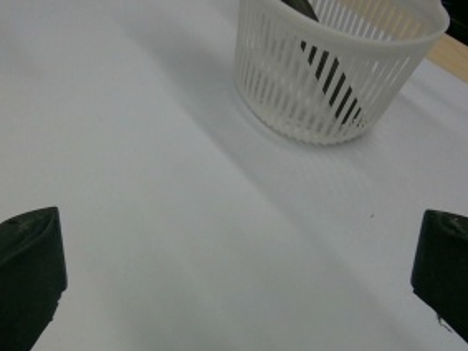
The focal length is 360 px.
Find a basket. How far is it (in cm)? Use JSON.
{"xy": [323, 70], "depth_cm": 21.6}
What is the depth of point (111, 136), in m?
0.270
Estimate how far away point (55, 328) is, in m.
0.193
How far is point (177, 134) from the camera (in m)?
0.275
